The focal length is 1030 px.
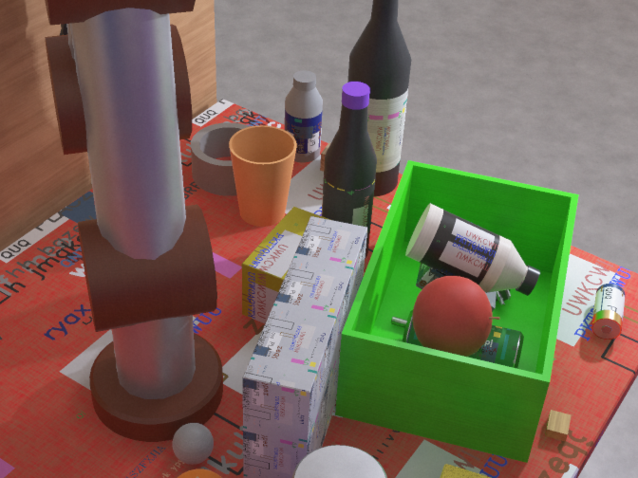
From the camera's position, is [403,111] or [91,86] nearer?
[91,86]

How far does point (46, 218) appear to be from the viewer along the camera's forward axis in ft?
4.304

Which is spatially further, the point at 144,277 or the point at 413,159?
the point at 413,159

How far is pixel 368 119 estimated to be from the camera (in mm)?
1268

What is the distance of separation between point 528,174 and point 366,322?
149.9 centimetres

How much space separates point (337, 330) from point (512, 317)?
290 millimetres

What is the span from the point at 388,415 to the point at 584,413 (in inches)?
8.36

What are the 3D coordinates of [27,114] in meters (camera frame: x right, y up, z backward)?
(-0.342, 0.146, -1.208)

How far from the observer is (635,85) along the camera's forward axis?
2.835 m

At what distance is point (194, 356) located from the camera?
103.9 centimetres

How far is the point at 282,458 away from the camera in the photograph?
3.088 ft

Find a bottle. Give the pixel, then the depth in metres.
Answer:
(350, 163), 1.144 metres

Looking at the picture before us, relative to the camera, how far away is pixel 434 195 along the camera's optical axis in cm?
121.6

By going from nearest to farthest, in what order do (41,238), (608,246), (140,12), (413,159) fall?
(140,12), (41,238), (608,246), (413,159)

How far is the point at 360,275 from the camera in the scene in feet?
3.491

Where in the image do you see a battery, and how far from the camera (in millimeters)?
(609,311), 1147 millimeters

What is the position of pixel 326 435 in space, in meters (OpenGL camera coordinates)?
(0.007, -0.200, -1.039)

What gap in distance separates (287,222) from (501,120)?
1610 millimetres

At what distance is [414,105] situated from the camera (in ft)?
8.885

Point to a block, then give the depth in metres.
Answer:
(557,425), 1.046 metres
